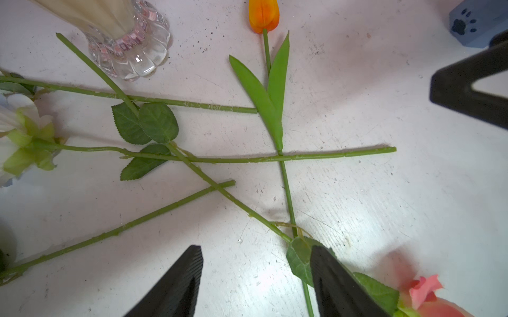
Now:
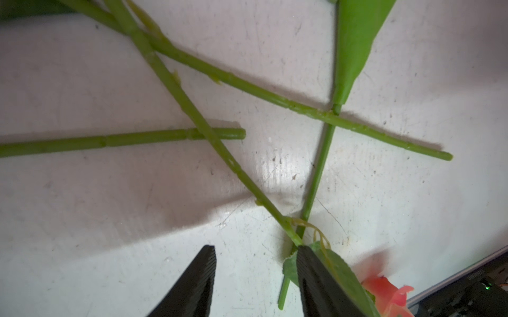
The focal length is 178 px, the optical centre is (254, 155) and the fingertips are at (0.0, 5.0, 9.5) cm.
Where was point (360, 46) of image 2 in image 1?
[275, 122]
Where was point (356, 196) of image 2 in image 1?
[331, 201]
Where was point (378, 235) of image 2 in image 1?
[379, 231]
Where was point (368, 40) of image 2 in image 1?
[278, 118]
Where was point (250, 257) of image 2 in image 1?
[266, 265]
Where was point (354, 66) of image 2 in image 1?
[277, 130]
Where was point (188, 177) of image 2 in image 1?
[214, 213]
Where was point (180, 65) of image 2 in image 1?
[200, 163]
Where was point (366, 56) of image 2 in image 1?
[281, 124]
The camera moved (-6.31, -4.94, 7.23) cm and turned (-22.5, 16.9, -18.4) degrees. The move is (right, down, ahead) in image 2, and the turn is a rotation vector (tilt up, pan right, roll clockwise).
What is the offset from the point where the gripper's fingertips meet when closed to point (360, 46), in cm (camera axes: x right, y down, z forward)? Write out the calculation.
In image 1: (275, 122)
Lens distortion: small
With the camera's turn undone = (275, 122) rotated by (22.5, -16.9, 18.4) degrees = (245, 42)
Shift in x = 245 - 360 = -115 px
Pixels from centre = 245 - 254 = -9 px
Depth = (focal length · move right - pixels from centre · move ahead) / shift = (178 · (-6.31) - (-9) · 7.23) / (-115) = (-1123.18 - (-65.07)) / (-115) = -1058.11 / (-115) = 9.2 cm
Right of the camera ≈ 5.4 cm
Down from the camera ≈ -5.3 cm
Offset = (right, down, depth) - fingertips = (5.4, -5.3, 9.2) - (0.0, 5.0, 9.5) = (5.4, -10.3, -0.3) cm
Would closing now pinch that exact spot? no
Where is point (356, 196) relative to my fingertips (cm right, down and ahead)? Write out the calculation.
In image 1: (331, 201)
Lens distortion: small
With the camera's turn undone = (331, 201) rotated by (22.5, -16.9, 18.4) degrees = (267, 142)
Shift in x = 267 - 356 = -89 px
Pixels from centre = 267 - 254 = 13 px
Depth = (focal length · move right - pixels from centre · move ahead) / shift = (178 · (-6.31) - 13 · 7.23) / (-89) = (-1123.18 - 93.99) / (-89) = -1217.17 / (-89) = 13.7 cm
Right of the camera ≈ 7.9 cm
Down from the camera ≈ 2.9 cm
Offset = (right, down, depth) - fingertips = (7.9, 2.9, 13.7) - (0.0, 5.0, 9.5) = (7.9, -2.1, 4.2) cm
Would closing now pinch that exact spot? no
